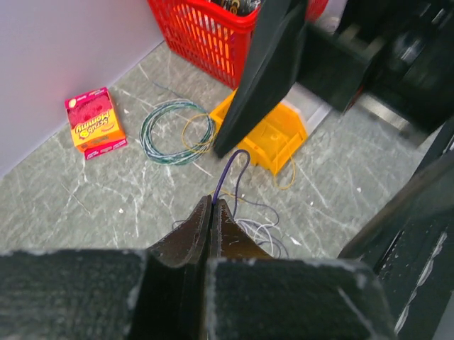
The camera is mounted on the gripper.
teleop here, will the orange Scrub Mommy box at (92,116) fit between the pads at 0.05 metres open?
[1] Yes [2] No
2

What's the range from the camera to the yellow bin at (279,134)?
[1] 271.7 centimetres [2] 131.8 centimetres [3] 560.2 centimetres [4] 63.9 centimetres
4

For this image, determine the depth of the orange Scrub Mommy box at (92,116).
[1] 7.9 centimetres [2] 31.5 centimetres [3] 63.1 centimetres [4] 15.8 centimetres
3

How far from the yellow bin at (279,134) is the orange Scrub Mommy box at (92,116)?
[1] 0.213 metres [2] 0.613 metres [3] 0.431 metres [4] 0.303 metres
3

